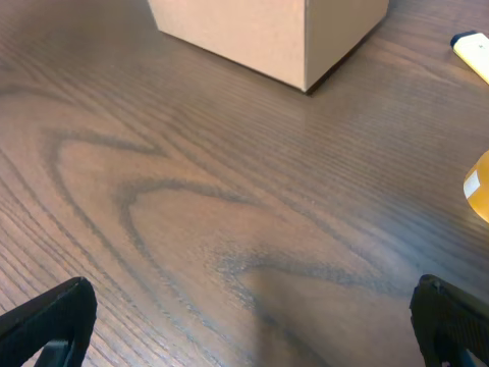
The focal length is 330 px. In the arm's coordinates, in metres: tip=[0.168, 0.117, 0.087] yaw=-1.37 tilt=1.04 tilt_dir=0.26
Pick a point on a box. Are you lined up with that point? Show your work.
Box: at (288, 37)
Spot straight below the gripper: (267, 352)
Offset right in the image ≈ 0.025 m
Offset up in the image ≈ 0.202 m
Image right, in the arm's axes = (cos(yaw), sin(yaw)) = (cos(-1.37), sin(-1.37)) = (0.199, -0.980)
Image up, in the arm's axes = (-sin(yaw), cos(yaw)) = (0.980, 0.199)
Move = offset right × image right + offset up × image up = 0.025 × (0.199, -0.980) + 0.202 × (0.980, 0.199) = (0.203, 0.016) m
New position = tip + move = (0.168, 0.117) + (0.203, 0.016) = (0.371, 0.133) m
Length of the move = √(0.203² + 0.016²) = 0.204 m
Lined up (within 0.02 m)? 0.204 ≥ 0.02, so no
